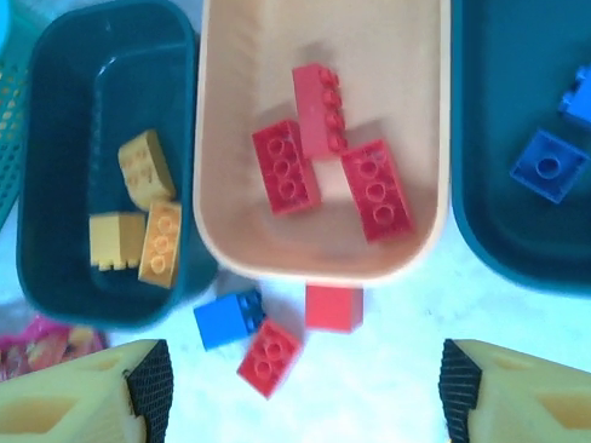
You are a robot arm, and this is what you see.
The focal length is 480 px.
Operator: With the photo rotated by two full turns, is the small blue plastic brick at 550,165 to the left or right of the small red plastic brick at 286,171?
Robot: right
Operator: If a laser pointer's dot moved from the small red plastic brick at 286,171 to the small blue plastic brick at 550,165 on a screen displaying this picture, would it travel right or left?
Robot: right
